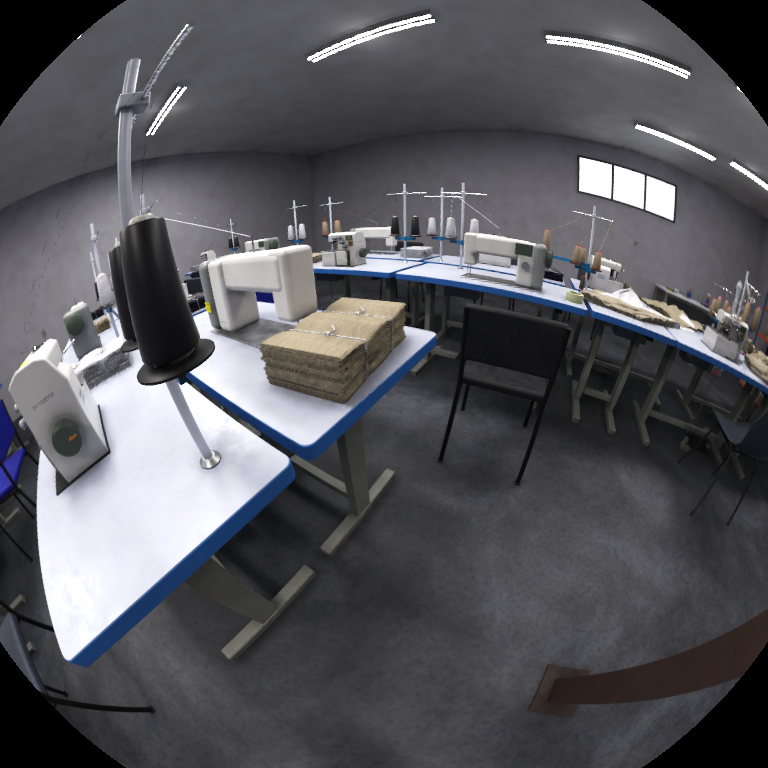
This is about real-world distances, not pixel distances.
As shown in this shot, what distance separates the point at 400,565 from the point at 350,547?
216 millimetres

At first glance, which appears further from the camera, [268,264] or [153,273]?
[268,264]

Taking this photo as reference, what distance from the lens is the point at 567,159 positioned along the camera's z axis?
2722 millimetres

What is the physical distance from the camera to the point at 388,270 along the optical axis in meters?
1.805

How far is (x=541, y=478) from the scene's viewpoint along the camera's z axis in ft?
4.022

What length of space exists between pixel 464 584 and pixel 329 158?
286.27 inches

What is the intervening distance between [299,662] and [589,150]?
6.116m

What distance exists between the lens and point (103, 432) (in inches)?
17.46

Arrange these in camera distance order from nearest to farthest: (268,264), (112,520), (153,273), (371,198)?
1. (153,273)
2. (112,520)
3. (268,264)
4. (371,198)

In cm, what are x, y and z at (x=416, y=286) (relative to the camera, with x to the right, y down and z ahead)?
(32.5, -97.5, 266.2)

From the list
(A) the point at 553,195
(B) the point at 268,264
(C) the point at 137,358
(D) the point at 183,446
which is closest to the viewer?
(D) the point at 183,446

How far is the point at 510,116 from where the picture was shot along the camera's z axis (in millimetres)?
2409

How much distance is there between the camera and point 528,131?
2777 millimetres

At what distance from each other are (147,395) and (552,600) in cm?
154.8

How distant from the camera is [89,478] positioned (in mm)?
330

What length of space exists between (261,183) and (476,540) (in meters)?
6.523

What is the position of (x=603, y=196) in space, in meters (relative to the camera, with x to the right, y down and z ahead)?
(3.481, -2.973, 2.717)

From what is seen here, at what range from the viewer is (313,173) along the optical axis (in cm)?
520.6

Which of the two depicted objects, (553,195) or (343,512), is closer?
(343,512)

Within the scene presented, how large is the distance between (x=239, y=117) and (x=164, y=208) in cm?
198.2

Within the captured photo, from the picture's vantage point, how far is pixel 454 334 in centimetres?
274.8

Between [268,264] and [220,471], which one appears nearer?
[220,471]

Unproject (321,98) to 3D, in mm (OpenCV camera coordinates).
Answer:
(-803, -3667, 2163)
